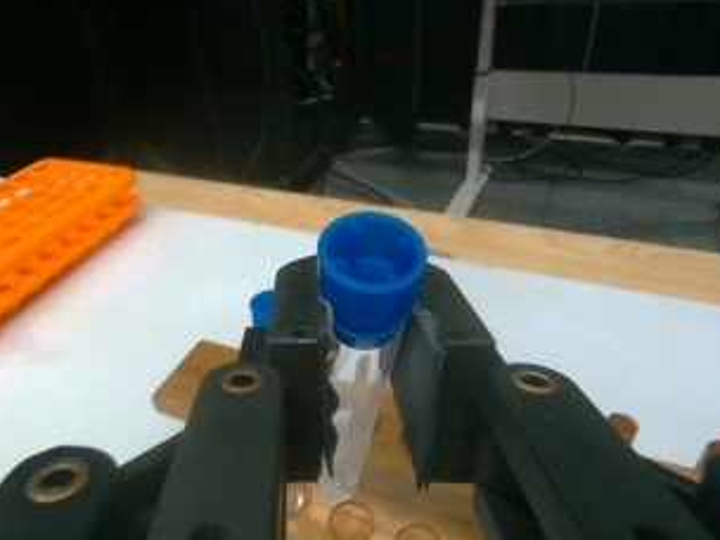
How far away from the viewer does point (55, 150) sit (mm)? 1406 millimeters
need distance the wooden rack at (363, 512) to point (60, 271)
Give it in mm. 330 millimeters
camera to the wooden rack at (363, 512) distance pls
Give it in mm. 224 millimeters
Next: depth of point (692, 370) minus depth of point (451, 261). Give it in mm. -93 millimeters
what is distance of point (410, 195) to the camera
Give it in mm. 1809 millimeters
